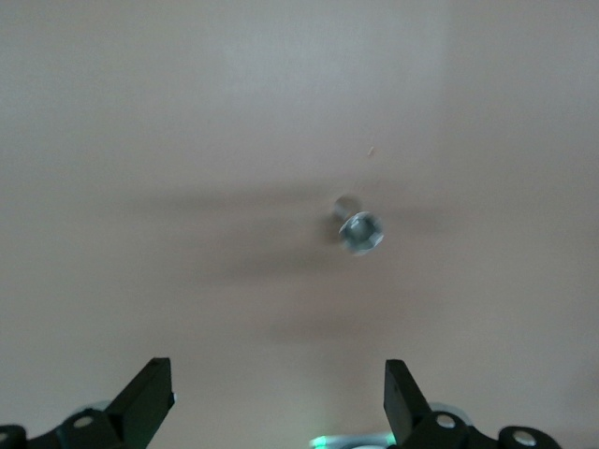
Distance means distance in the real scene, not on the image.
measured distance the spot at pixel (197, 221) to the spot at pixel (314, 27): 30.1 centimetres
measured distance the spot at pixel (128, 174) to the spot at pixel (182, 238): 11.4 centimetres
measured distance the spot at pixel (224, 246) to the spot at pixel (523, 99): 46.6 centimetres
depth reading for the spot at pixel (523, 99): 49.1 centimetres
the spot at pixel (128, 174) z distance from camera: 49.6 centimetres
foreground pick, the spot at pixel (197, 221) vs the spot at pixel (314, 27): the spot at pixel (314, 27)
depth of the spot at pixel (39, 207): 50.3 centimetres
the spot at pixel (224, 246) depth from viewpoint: 53.5 centimetres
